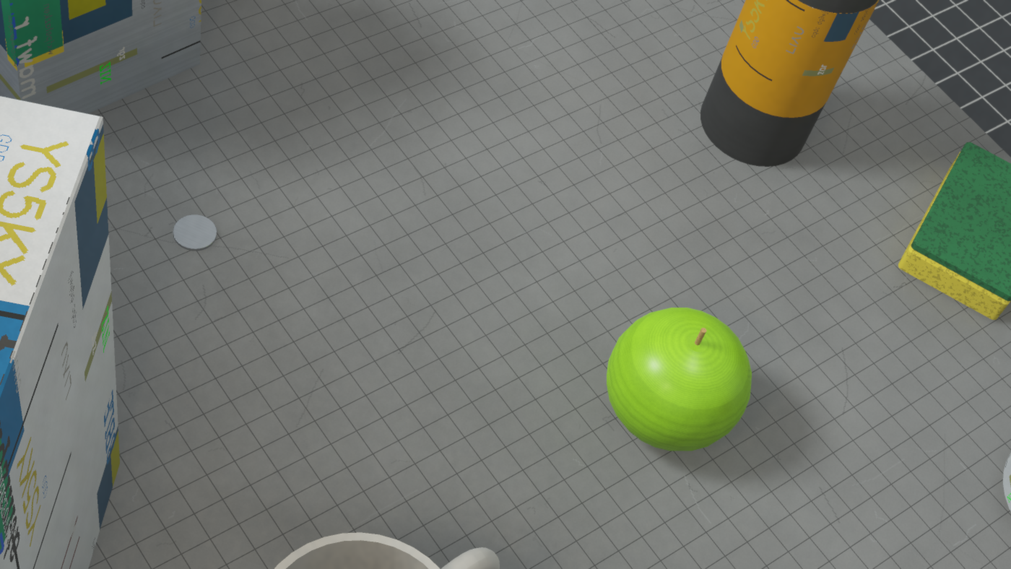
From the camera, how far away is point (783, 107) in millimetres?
783

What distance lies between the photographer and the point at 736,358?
0.67 meters

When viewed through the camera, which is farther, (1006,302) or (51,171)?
(1006,302)

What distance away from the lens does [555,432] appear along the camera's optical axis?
700 millimetres

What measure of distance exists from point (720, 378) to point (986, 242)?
8.07 inches

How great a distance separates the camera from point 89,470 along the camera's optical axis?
0.58 m

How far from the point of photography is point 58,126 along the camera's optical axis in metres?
0.47

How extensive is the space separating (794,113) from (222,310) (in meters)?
0.31

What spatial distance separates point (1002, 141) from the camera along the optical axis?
6.895 ft

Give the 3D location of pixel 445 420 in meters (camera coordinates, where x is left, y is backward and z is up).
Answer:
(0.027, -0.693, -0.062)

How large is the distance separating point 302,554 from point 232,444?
148 mm

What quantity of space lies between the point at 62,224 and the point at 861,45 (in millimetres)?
572

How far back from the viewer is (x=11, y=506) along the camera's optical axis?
17.83 inches

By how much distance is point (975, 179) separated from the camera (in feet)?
2.66

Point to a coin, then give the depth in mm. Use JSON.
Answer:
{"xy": [195, 232], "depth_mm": 726}

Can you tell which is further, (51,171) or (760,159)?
(760,159)

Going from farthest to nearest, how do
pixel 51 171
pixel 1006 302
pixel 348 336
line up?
pixel 1006 302 → pixel 348 336 → pixel 51 171

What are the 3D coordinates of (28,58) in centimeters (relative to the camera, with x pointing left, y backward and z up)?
(21.9, -70.0, 10.4)
